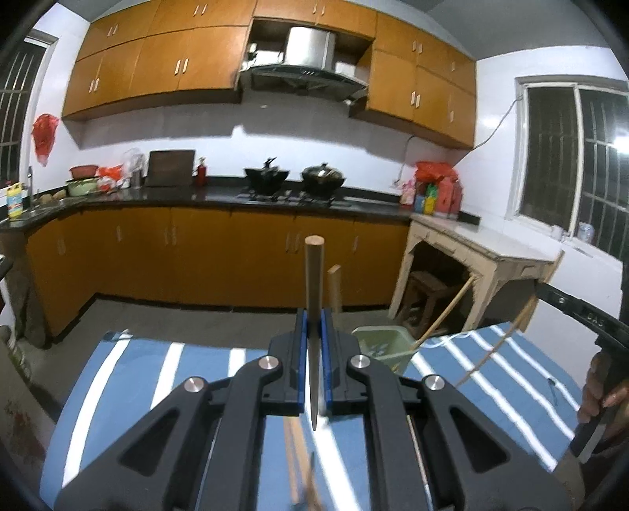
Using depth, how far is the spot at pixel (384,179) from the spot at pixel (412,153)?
0.40 meters
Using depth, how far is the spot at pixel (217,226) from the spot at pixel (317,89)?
1.21 meters
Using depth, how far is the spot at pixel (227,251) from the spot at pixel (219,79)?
1.14 meters
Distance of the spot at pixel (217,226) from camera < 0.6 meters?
No
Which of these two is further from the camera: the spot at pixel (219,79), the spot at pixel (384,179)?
The spot at pixel (384,179)
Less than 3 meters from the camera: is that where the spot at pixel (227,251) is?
Yes
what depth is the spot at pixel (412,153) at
1.97 meters
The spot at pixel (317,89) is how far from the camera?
1.46 meters
